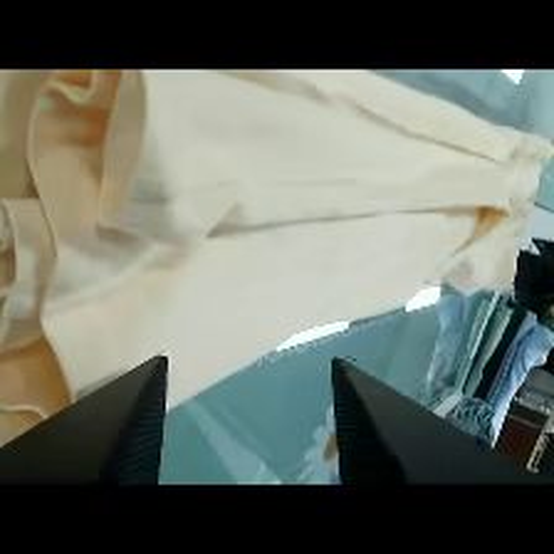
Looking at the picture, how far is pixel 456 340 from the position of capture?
753mm

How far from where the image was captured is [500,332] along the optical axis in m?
1.002

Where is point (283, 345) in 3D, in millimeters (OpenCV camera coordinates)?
(15, 35, 354)

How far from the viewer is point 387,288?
462mm

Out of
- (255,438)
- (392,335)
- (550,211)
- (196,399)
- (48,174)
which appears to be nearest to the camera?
(48,174)

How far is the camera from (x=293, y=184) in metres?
0.288

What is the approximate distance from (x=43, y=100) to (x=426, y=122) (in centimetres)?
29.6

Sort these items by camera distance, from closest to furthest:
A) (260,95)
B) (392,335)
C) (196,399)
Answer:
(260,95) < (196,399) < (392,335)

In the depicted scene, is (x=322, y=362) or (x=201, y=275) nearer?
(x=201, y=275)

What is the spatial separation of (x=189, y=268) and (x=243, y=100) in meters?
0.071

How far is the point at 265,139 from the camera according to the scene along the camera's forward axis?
256mm

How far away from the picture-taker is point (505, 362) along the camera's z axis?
39.70 inches

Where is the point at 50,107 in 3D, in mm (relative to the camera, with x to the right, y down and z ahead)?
(-58, -50, 167)

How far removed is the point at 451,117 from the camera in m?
0.430

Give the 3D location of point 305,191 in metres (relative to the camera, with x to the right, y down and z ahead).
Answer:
(0.024, -0.048, 0.299)

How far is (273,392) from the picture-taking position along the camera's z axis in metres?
0.368

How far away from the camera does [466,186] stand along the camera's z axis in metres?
0.499

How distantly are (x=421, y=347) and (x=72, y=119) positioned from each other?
1.701 feet

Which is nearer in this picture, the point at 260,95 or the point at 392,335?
the point at 260,95

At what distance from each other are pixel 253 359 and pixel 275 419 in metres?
0.076

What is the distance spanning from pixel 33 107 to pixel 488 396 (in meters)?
0.999

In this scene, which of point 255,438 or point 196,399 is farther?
point 255,438

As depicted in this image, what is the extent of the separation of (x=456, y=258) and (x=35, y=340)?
45.9 centimetres
